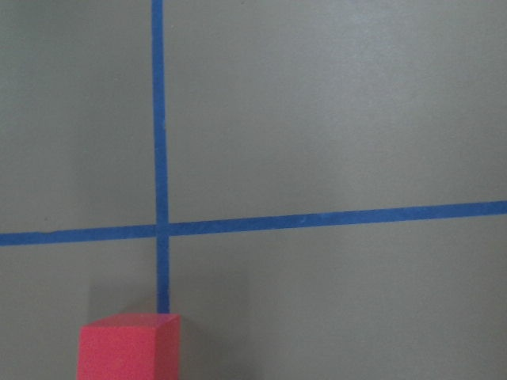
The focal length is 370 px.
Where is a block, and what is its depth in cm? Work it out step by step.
Location: (122, 346)
Endpoints: (79, 346), (178, 346)
Apparent span = 178 − 79 = 99 px
Real span ≈ 6.6 cm
Depth = focal length × real span / apparent span = 370 × 6.6 / 99 = 24.7 cm
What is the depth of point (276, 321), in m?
0.270
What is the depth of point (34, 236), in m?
0.296
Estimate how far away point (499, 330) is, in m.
0.255
